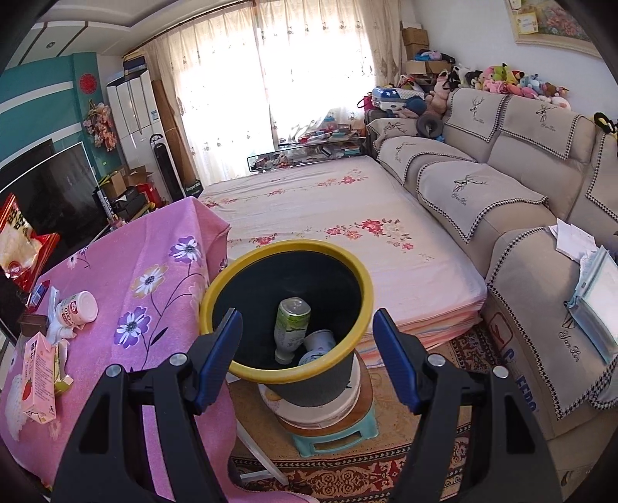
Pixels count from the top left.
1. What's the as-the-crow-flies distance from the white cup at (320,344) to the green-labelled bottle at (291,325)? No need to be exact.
74 mm
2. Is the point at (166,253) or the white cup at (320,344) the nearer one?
The point at (166,253)
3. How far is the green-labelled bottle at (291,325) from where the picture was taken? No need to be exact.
399 mm
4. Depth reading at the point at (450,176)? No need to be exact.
990 mm
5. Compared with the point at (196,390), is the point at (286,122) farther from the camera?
Yes
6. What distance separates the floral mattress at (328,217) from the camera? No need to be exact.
1388 mm
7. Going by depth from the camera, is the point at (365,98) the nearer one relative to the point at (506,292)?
No
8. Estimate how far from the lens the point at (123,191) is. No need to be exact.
1657 mm
